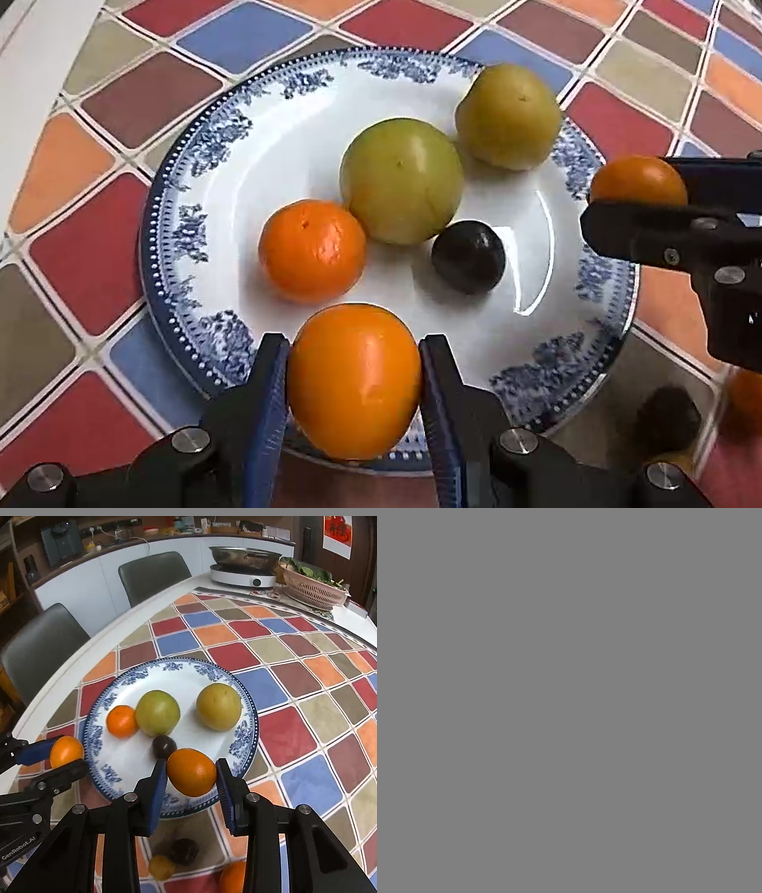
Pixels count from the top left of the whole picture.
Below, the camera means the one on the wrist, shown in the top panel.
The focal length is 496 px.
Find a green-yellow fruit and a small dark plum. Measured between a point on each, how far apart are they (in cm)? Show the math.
Green-yellow fruit: at (400, 181), depth ~ 17.8 cm
Small dark plum: at (467, 255), depth ~ 18.1 cm
Gap in the image plane ~ 3.7 cm
Depth gap = 18.1 - 17.8 = 0.3 cm
Total distance = sqrt(gap in the image plane**2 + depth gap**2) = sqrt(3.7**2 + 0.3**2) = 3.7 cm
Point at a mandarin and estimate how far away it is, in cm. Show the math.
Location: (312, 249)
Opposite edges: (257, 251), (366, 251)
Span in the image = 366 - 257 = 109 px
Physical span ~ 3.9 cm
Depth = focal length * physical span / span in the image = 496 * 3.9 / 109 = 17.7 cm
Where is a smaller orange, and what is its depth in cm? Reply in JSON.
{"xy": [636, 180], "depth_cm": 13.7}
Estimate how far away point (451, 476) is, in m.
0.071
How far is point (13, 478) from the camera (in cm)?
14.4
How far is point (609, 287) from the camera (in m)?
0.186
